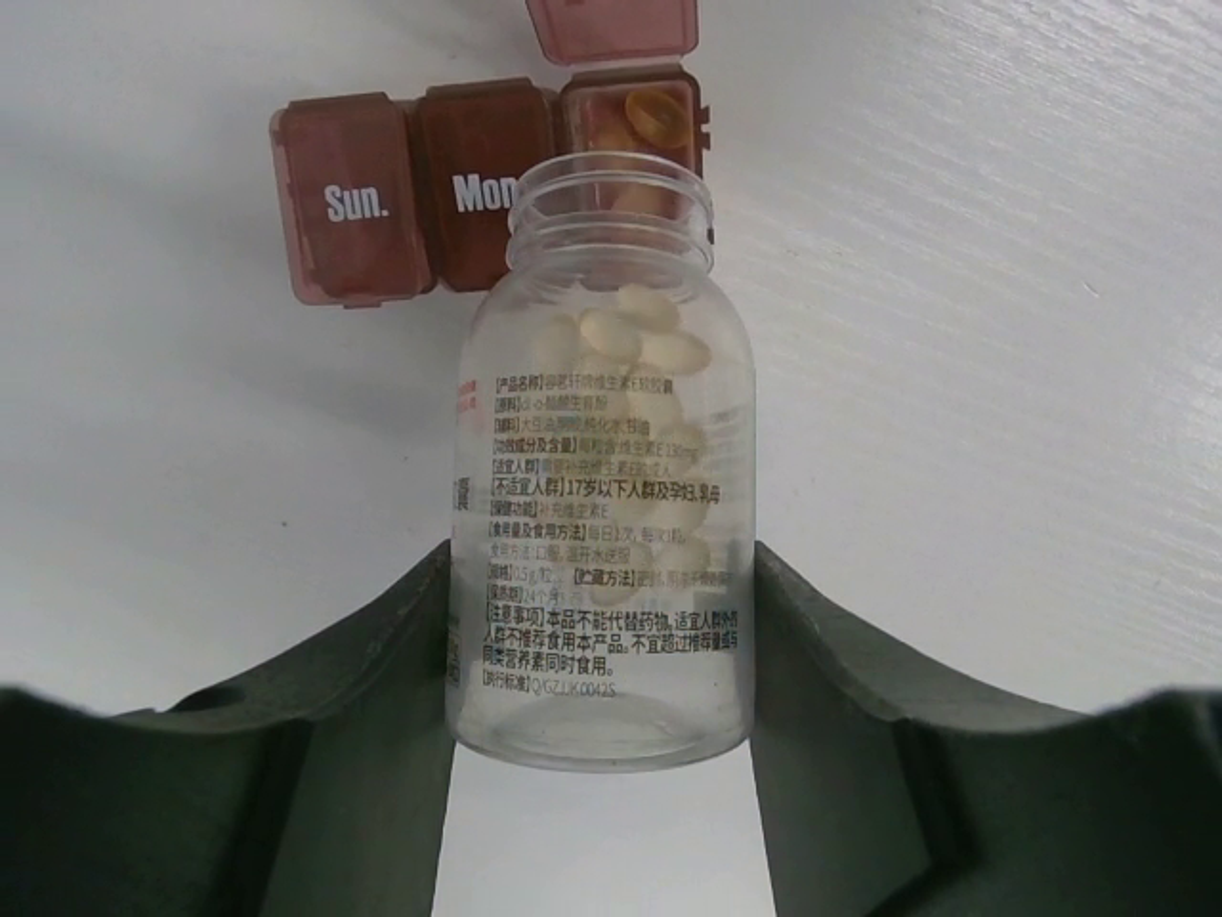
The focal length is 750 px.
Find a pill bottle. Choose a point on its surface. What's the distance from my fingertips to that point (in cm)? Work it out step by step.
Where the fingertips would meet: at (608, 553), depth ≈ 14.9 cm
Pill bottle: at (604, 539), depth ≈ 10.4 cm
Ahead = object depth − fingertip depth = 10.4 − 14.9 = -4.5 cm
Right of the fingertips ≈ 0.0 cm
Down from the fingertips ≈ -0.7 cm
Distance = √(ahead² + right² + down²) = √((-4.5)² + 0.0² + (-0.7)²) = 4.6 cm
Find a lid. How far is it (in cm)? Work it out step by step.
Pixel: (579, 29)
Edges: (537, 32), (697, 32)
Apparent size = 697 − 537 = 160 px
True size ≈ 2.8 cm
Depth = focal length × true size ÷ apparent size = 750 × 2.8 ÷ 160 = 13.1 cm
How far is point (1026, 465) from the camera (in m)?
0.185
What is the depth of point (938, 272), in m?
0.167
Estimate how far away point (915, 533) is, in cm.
19.7
